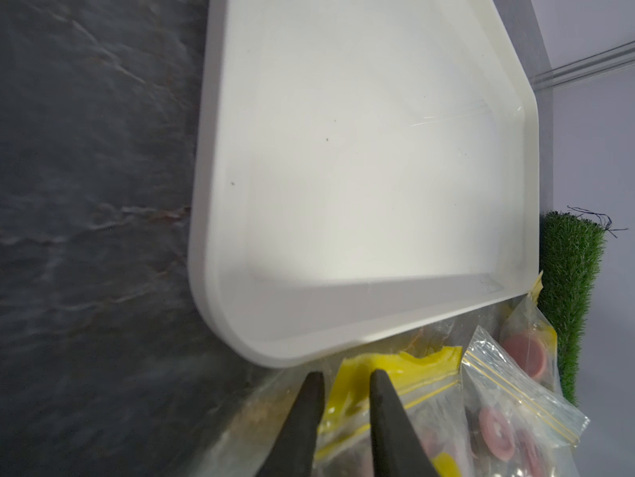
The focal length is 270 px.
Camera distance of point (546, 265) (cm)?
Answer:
44
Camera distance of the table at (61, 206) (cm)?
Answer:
7
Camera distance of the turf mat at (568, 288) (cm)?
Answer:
41
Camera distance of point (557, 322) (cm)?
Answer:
41
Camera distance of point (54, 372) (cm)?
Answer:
7
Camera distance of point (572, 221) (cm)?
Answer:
42
